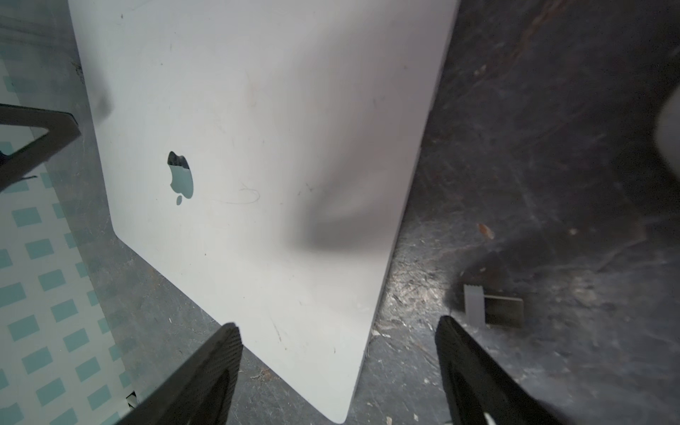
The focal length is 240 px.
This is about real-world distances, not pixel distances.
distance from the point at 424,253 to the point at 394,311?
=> about 0.04 m
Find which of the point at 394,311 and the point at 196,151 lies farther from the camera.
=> the point at 196,151
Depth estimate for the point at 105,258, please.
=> about 0.36 m
